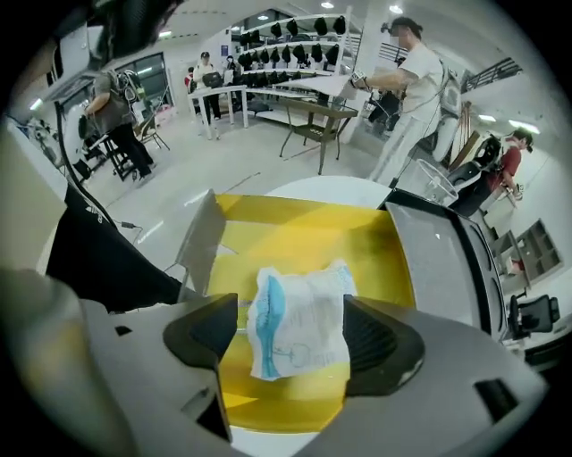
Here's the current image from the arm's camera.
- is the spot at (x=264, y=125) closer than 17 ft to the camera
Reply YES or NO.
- YES
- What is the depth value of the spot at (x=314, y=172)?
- 4.5 ft
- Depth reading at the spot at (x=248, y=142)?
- 5.5 ft
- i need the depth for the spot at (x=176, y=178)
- 3.8 ft
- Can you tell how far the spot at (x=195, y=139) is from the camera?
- 5.6 ft
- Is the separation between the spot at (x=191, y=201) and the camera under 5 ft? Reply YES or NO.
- YES
